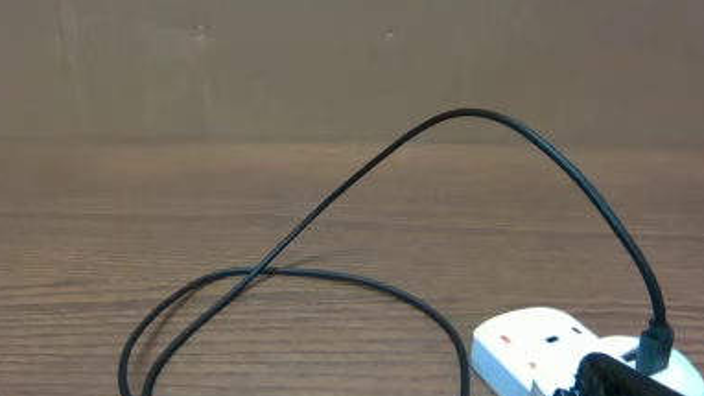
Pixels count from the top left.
With x increasing rightward, is the step dx from the black plug at x=655, y=343 to the image centre positive?
(A) yes
(B) no
Answer: (B) no
Pushed sideways the long way to the frame's border, which border does the black plug at x=655, y=343 hit, left or right?
(A) left
(B) right
Answer: (A) left
